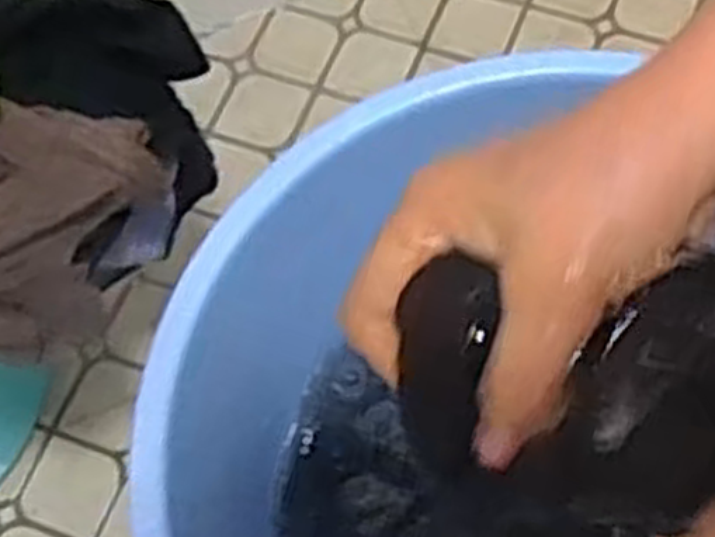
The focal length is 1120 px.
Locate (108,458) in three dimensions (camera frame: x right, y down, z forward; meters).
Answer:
(-0.188, 0.147, 0.866)

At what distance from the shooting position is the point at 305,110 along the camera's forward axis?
0.984m

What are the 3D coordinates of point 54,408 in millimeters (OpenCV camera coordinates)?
(-233, 111, 889)

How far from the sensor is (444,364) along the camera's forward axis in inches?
24.13

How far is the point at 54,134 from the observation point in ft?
1.746

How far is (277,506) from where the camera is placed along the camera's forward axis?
23.84 inches

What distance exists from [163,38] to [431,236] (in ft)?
1.154

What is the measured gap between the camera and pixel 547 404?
30.4 centimetres

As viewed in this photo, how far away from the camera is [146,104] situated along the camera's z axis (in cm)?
63.7

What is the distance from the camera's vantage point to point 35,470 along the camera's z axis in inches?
34.28

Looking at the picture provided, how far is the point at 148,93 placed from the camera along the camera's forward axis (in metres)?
0.635

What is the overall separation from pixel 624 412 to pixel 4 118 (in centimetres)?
33.2

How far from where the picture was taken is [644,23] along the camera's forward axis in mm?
979

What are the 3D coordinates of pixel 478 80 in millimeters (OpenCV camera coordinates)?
(58, -87, 536)
